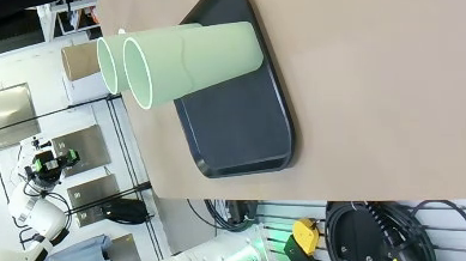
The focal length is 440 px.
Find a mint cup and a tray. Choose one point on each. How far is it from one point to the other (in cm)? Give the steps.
Mint cup: at (174, 64), depth ~ 47.4 cm
Tray: at (237, 126), depth ~ 65.0 cm
Gap in the image plane ~ 11.1 cm
Depth gap = 65.0 - 47.4 = 17.6 cm
Straight-line distance = sqrt(gap in the image plane**2 + depth gap**2) = sqrt(11.1**2 + 17.6**2) = 20.8 cm
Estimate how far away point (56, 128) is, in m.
4.126
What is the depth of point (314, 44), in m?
0.437
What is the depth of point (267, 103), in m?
0.553
